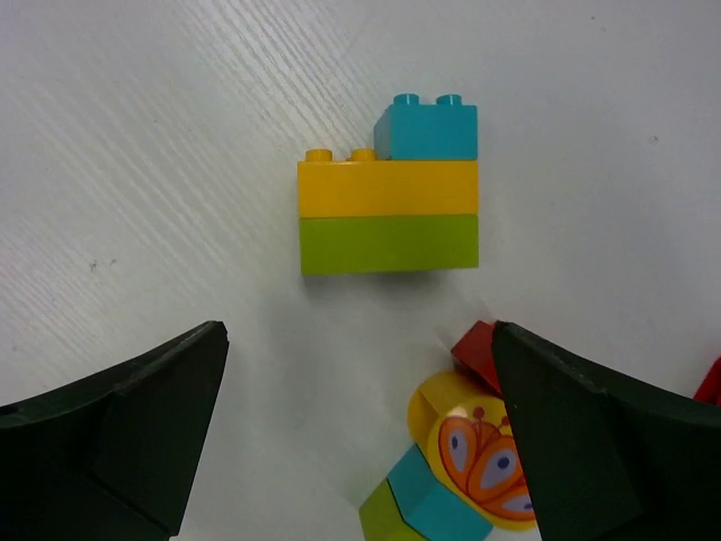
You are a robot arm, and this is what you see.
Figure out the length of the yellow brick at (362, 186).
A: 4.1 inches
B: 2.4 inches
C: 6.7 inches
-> B: 2.4 inches
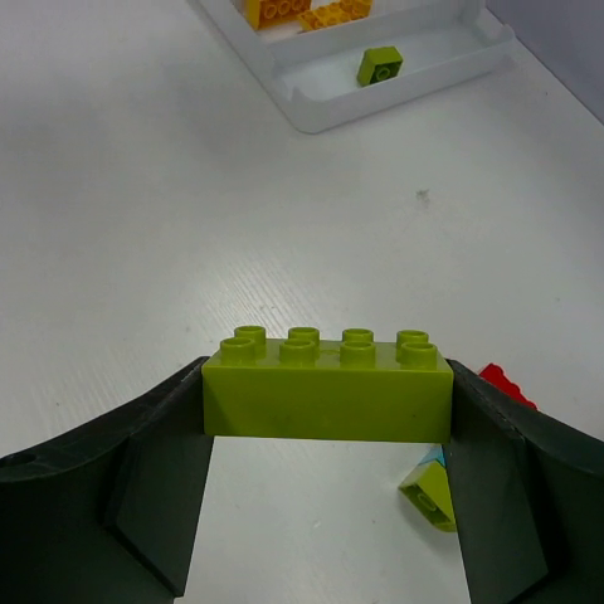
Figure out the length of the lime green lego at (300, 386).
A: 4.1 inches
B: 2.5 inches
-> B: 2.5 inches
